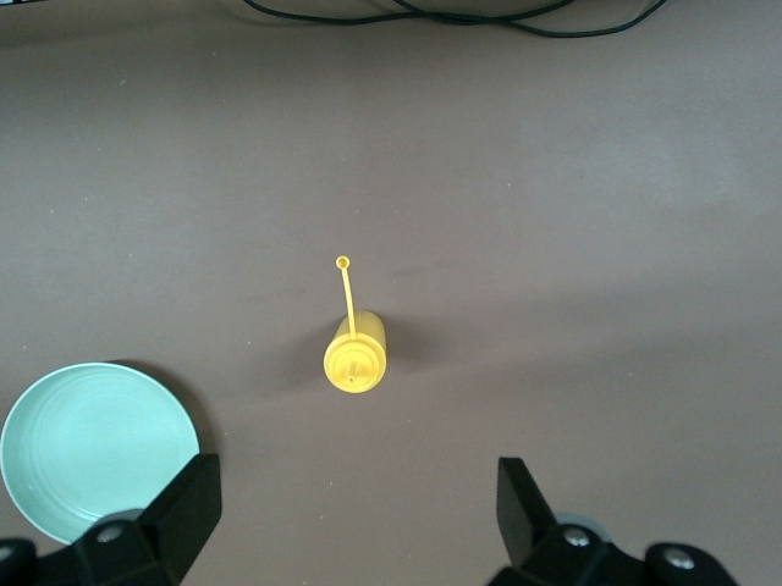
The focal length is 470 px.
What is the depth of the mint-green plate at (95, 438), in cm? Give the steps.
True span ≈ 16.6 cm
Edges: (59, 370), (124, 510)
Span in pixels = √((124 − 59)² + (510 − 370)²) = 154 px
Depth = focal length × true span ÷ span in pixels = 470 × 16.6 ÷ 154 = 50.7 cm
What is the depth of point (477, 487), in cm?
52.0
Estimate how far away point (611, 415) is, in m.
0.52
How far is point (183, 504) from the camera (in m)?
0.12
